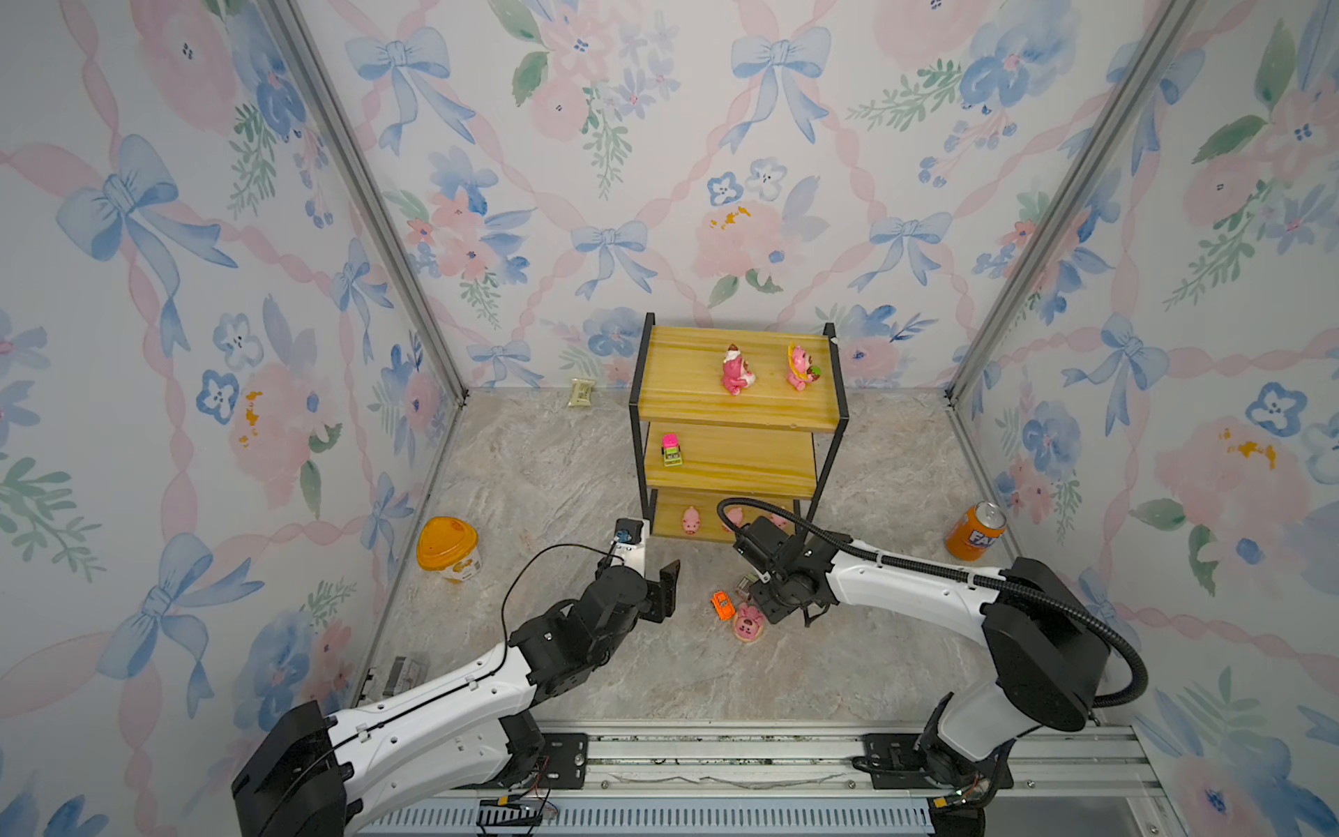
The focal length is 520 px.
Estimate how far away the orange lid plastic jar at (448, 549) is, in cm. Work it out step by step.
Edges: (448, 516), (448, 582)
Actual size ~ 11.0 cm
Size in the image = 582 - 516 = 66 px
Distance = focal length * actual size / size in the image = 520 * 11.0 / 66 = 86.7 cm
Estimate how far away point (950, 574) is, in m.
0.517
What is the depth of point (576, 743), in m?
0.769
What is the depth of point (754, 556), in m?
0.714
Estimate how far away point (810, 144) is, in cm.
85.1
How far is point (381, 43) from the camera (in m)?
0.740
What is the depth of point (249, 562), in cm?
64.8
